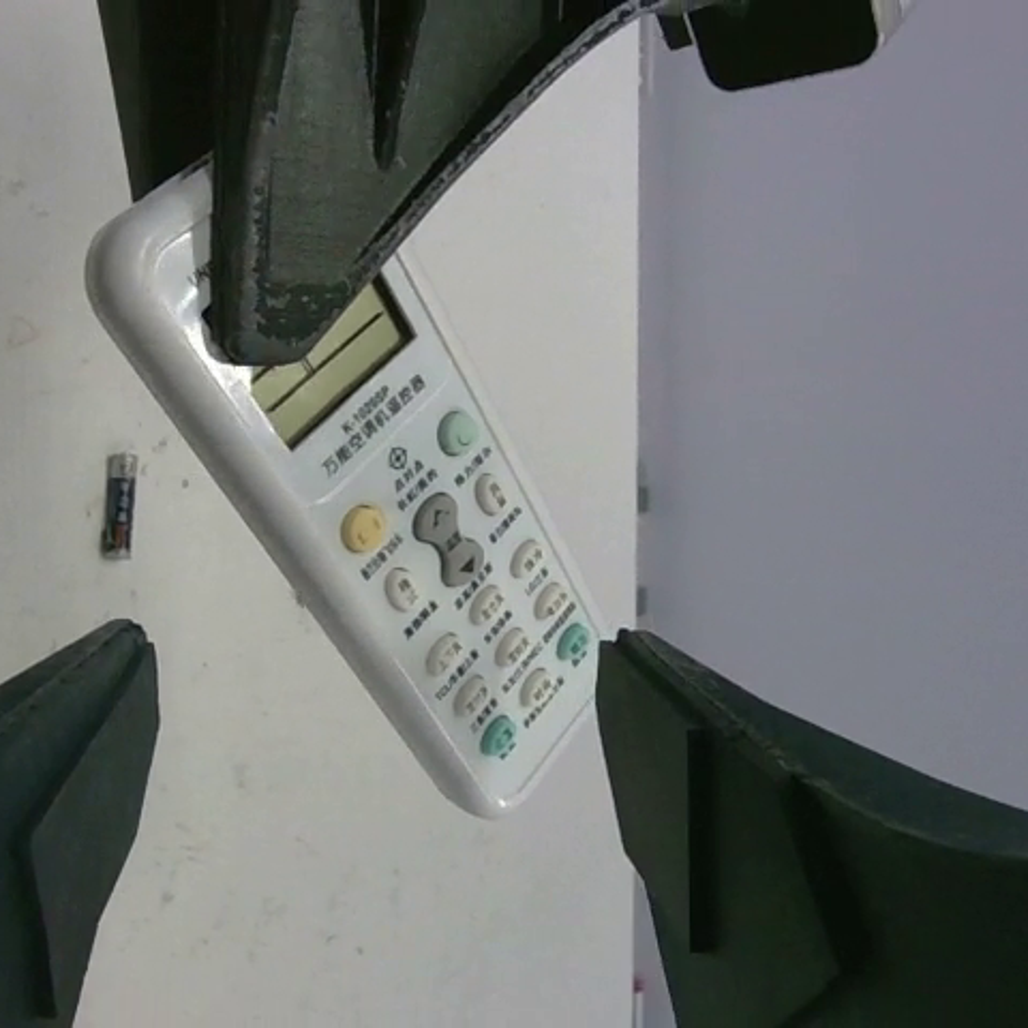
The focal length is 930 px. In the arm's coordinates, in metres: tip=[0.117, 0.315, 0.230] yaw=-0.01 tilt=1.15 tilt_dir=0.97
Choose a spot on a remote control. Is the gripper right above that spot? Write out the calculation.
Remote control: pixel (356, 455)
Spot straight below the gripper: (358, 624)
Error right in the picture ≈ -0.004 m
Error up in the picture ≈ 0.027 m
Picture right, in the arm's axes = (cos(yaw), sin(yaw)) = (cos(-0.01), sin(-0.01)) = (1.000, -0.010)
Picture up, in the arm's axes = (-sin(yaw), cos(yaw)) = (0.010, 1.000)
Move = error right × picture right + error up × picture up = -0.004 × (1.000, -0.010) + 0.027 × (0.010, 1.000) = (-0.004, 0.027) m
New position = tip + move = (0.117, 0.315) + (-0.004, 0.027) = (0.113, 0.342) m
Length of the move = √((-0.004)² + 0.027²) = 0.027 m
Lined up (within 0.02 m)? 0.027 ≥ 0.02, so no
